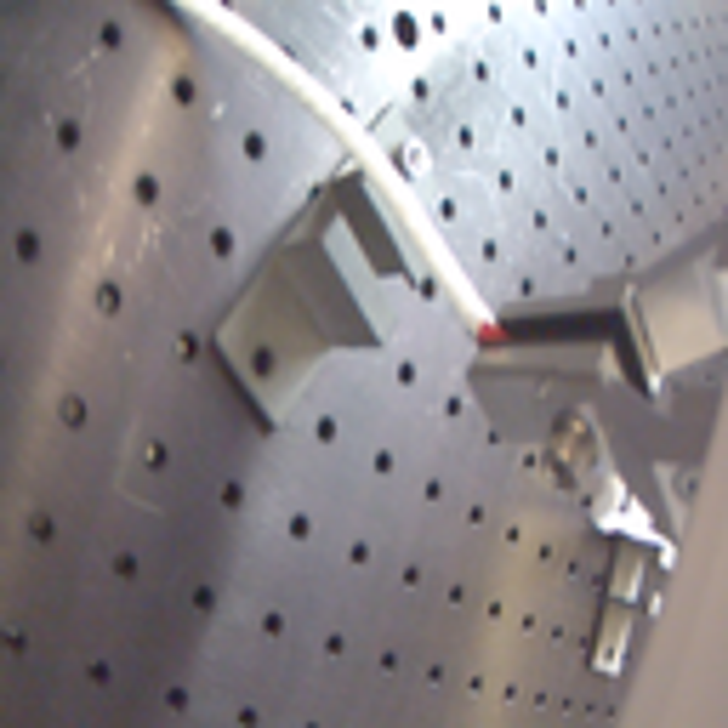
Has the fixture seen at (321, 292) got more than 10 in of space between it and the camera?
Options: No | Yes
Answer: No
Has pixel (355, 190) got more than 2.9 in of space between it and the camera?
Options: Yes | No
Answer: Yes
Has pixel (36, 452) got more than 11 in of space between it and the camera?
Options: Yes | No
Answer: No
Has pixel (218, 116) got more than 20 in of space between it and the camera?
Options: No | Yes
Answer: No
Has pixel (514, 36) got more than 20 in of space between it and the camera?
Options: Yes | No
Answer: No
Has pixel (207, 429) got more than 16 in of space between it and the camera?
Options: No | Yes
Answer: No
